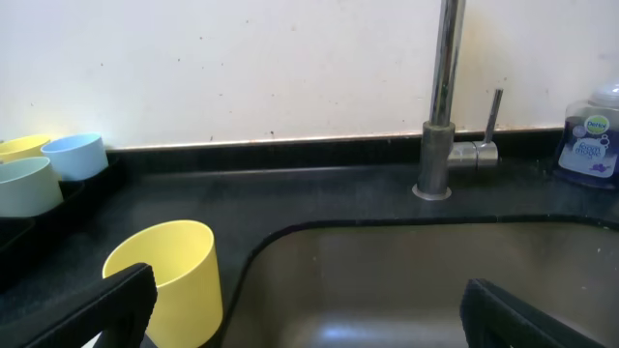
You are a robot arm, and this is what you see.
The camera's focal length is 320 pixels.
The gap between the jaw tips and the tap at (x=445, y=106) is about 0.33 m.
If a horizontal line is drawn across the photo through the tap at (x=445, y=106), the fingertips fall below it.
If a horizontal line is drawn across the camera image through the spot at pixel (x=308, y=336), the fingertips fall above it.
